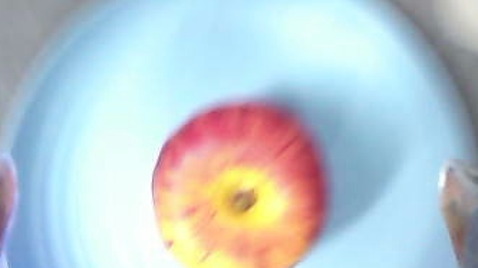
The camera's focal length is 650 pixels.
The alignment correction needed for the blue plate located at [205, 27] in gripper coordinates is 11 millimeters left and 25 millimeters down.
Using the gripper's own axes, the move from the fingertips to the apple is 4 millimeters right, 58 millimeters down and 83 millimeters forward.
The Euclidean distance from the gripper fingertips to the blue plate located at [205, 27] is 173 millimeters.
